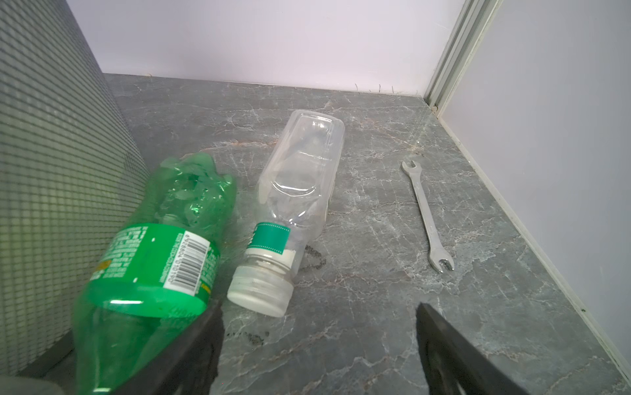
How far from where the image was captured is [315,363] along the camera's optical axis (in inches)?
5.71

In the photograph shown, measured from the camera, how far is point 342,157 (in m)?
0.28

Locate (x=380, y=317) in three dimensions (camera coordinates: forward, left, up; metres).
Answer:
(0.167, -0.046, -0.090)

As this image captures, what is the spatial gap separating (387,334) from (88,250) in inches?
7.88

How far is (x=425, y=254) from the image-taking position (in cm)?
20.6

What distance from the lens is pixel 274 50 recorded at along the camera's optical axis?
1.217 feet

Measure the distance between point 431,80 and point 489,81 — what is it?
0.364ft

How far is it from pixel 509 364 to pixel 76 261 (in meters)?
0.29

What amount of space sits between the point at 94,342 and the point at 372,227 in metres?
0.20

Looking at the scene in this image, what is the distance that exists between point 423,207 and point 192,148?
27.1 cm

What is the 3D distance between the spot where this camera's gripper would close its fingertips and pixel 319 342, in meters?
0.08

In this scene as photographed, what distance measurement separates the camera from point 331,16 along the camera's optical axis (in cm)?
36.0

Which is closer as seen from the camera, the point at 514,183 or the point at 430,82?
the point at 514,183

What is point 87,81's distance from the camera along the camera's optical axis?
12.6cm

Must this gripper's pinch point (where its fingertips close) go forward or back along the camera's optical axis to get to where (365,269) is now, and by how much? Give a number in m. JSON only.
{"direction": "forward", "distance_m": 0.096}

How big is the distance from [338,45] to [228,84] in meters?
0.20

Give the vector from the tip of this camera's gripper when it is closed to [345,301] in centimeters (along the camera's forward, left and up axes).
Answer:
(7.7, -2.2, -3.0)

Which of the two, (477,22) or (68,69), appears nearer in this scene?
(68,69)

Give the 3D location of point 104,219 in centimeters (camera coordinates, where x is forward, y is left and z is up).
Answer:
(13.9, 13.5, -1.7)

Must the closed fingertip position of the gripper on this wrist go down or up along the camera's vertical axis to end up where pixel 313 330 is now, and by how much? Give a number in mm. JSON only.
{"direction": "down", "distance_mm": 43}

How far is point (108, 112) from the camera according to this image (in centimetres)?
14.3

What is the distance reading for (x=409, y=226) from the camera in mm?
224

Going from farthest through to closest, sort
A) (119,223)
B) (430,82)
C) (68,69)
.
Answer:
(430,82), (119,223), (68,69)

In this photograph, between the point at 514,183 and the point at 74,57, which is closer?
the point at 74,57

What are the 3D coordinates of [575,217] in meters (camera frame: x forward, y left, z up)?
(0.246, -0.285, -0.029)

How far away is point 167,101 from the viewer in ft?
1.04

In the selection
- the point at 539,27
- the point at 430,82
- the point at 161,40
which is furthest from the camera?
the point at 430,82
